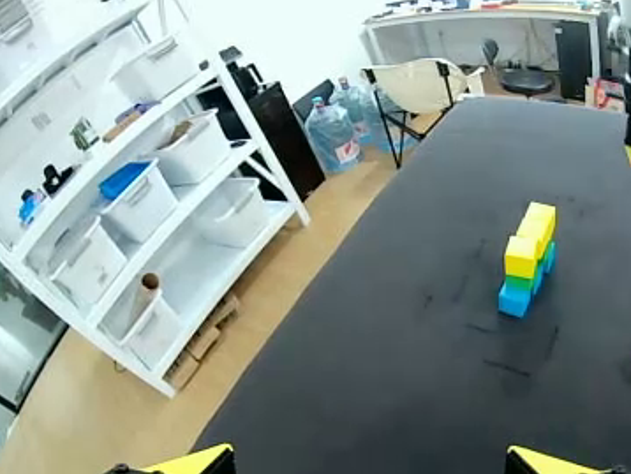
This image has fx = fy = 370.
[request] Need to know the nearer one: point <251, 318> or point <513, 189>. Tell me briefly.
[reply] I'd say point <513, 189>.
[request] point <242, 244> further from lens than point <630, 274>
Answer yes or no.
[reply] yes
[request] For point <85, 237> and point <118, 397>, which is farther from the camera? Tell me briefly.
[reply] Point <118, 397>, by depth.
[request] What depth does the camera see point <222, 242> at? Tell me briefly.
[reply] It's 6.0 ft away.
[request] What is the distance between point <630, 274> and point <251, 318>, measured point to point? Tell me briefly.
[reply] About 5.0 ft.
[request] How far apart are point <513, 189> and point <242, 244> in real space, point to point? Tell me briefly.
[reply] About 4.6 ft apart.
